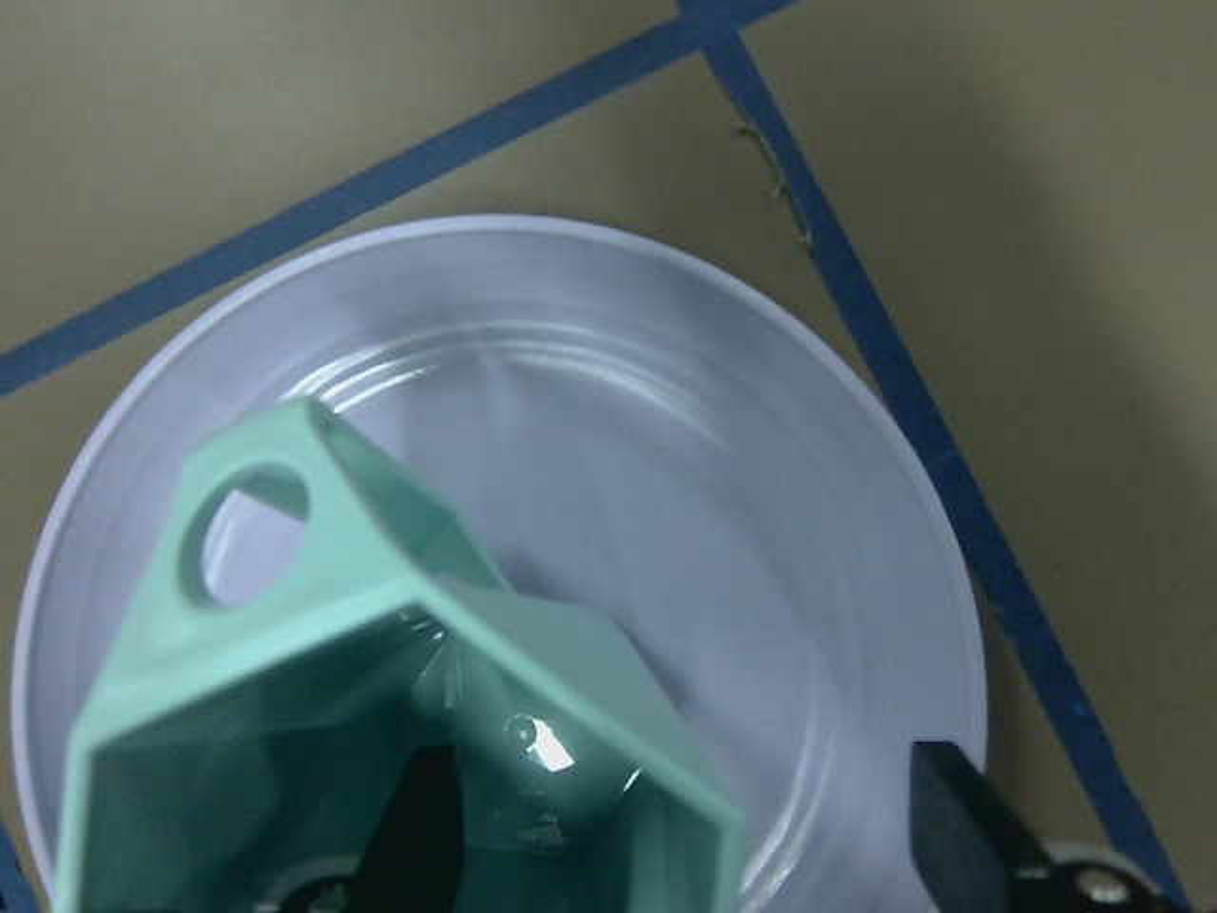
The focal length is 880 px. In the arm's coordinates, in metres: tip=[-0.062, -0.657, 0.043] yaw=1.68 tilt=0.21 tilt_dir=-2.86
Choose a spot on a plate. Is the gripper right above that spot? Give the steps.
Plate: at (653, 446)
Where the gripper would land: (678, 737)
Error right in the picture ≈ -0.003 m
Error up in the picture ≈ 0.065 m
Picture right, in the arm's axes = (cos(yaw), sin(yaw)) = (cos(1.68), sin(1.68)) = (-0.109, 0.994)
Picture up, in the arm's axes = (-sin(yaw), cos(yaw)) = (-0.994, -0.109)
Move = error right × picture right + error up × picture up = -0.003 × (-0.109, 0.994) + 0.065 × (-0.994, -0.109) = (-0.064, -0.010) m
New position = tip + move = (-0.062, -0.657) + (-0.064, -0.010) = (-0.126, -0.667) m
Distance to move = √((-0.064)² + (-0.010)²) = 0.065 m
Lined up (within 0.02 m)? 0.065 ≥ 0.02, so no
